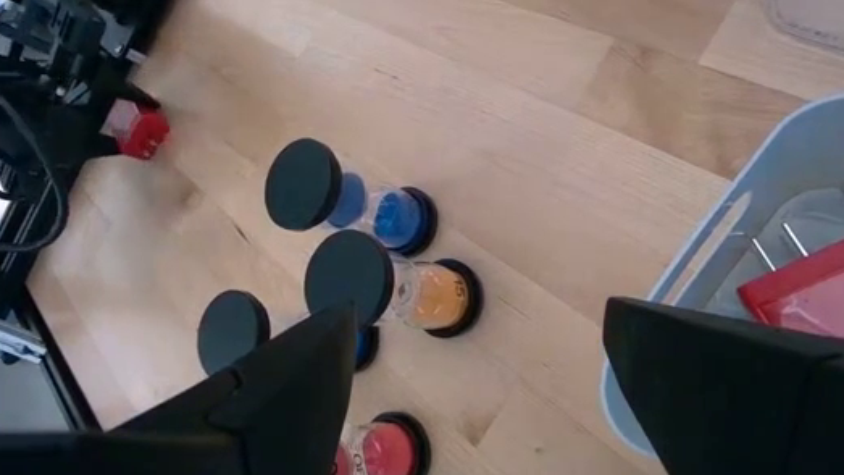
(1) how much to nudge the hand left or right for the hourglasses @ column 407, row 294
Solution: 2.6 cm left.
(2) what sideways move puts the gripper in line with the grey tray @ column 699, row 283?
Solution: 9.8 cm right.
(3) What's the forward offset of the hourglasses @ column 407, row 294 from the fingertips along the tool axis?
Solution: ~12.8 cm.
(4) What forward advance puts the fingertips level with the grey tray @ column 699, row 283?
Solution: ~10.0 cm.
